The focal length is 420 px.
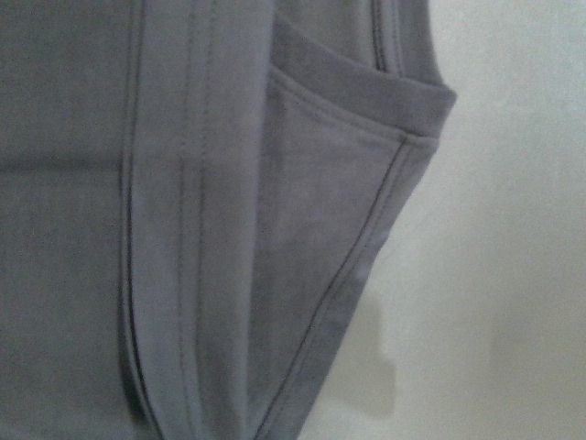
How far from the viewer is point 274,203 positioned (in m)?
0.145

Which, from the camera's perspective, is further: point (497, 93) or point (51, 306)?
point (497, 93)

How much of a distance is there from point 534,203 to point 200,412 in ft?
0.517

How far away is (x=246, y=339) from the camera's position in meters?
0.143

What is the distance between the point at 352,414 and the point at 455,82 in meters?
0.135

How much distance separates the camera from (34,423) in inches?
5.03

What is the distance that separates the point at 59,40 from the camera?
12.3 cm

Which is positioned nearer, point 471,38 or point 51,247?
point 51,247

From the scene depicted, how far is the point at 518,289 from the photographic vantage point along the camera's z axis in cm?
18.2

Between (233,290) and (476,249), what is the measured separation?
0.102m

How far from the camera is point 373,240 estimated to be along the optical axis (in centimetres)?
15.8

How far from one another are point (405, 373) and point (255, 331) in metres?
0.065

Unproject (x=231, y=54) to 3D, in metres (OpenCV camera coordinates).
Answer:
(-0.020, -0.053, 0.138)

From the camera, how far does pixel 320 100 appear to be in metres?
0.148

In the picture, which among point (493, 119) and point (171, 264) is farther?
point (493, 119)

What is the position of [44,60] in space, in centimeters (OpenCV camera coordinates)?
(-7.3, -4.6, 12.3)

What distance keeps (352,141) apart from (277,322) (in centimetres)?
6.9

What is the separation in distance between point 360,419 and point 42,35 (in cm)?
16.8

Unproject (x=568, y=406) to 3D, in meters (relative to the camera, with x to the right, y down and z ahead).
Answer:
(0.127, 0.087, 0.195)

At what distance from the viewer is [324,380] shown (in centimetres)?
15.6

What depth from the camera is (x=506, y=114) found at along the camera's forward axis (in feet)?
0.573
